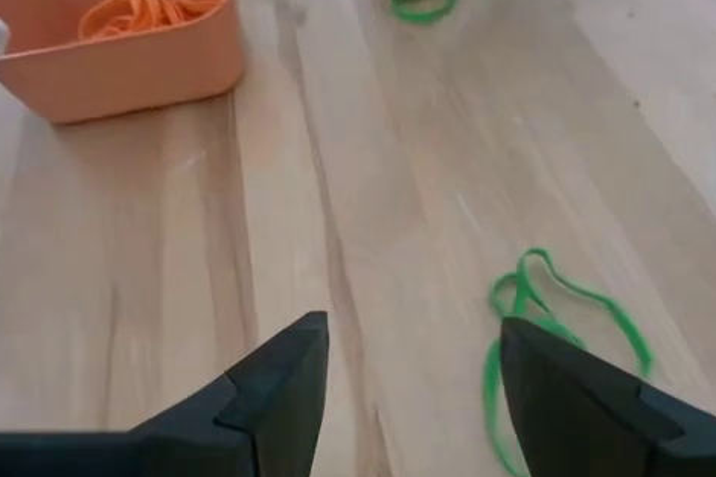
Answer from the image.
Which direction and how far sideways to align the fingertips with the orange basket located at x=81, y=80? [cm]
left 17.8 cm
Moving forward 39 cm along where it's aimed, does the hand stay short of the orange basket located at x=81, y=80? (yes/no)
no
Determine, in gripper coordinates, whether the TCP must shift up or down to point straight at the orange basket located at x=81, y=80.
up
